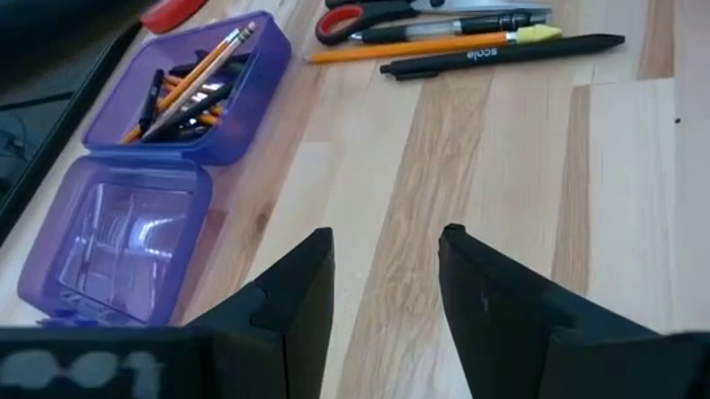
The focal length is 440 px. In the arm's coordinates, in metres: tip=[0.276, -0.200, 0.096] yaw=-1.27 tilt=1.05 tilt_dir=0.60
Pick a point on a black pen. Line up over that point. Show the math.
Black pen: at (584, 45)
Where the gripper would land: (492, 347)
Gap right in the picture ≈ 0.081 m
Gap up in the picture ≈ 0.143 m
Picture right, in the arm's axes = (cos(yaw), sin(yaw)) = (cos(-1.27), sin(-1.27)) = (0.296, -0.955)
Picture up, in the arm's axes = (-sin(yaw), cos(yaw)) = (0.955, 0.296)
Move = gap right × picture right + gap up × picture up = 0.081 × (0.296, -0.955) + 0.143 × (0.955, 0.296) = (0.161, -0.035) m
Target = tip + move = (0.276, -0.200) + (0.161, -0.035) = (0.437, -0.235) m
Distance to move = √(0.161² + (-0.035)²) = 0.165 m
Lined up before moving (within 0.02 m)? 0.165 ≥ 0.02, so no
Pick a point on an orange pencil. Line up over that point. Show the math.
Orange pencil: at (536, 33)
Where the gripper would land: (492, 347)
Gap right in the picture ≈ 0.061 m
Gap up in the picture ≈ 0.164 m
Picture right, in the arm's axes = (cos(yaw), sin(yaw)) = (cos(-1.27), sin(-1.27)) = (0.296, -0.955)
Picture up, in the arm's axes = (-sin(yaw), cos(yaw)) = (0.955, 0.296)
Move = gap right × picture right + gap up × picture up = 0.061 × (0.296, -0.955) + 0.164 × (0.955, 0.296) = (0.175, -0.010) m
Target = tip + move = (0.276, -0.200) + (0.175, -0.010) = (0.451, -0.210) m
Distance to move = √(0.175² + (-0.010)²) = 0.175 m
Lined up before moving (within 0.02 m)? 0.175 ≥ 0.02, so no
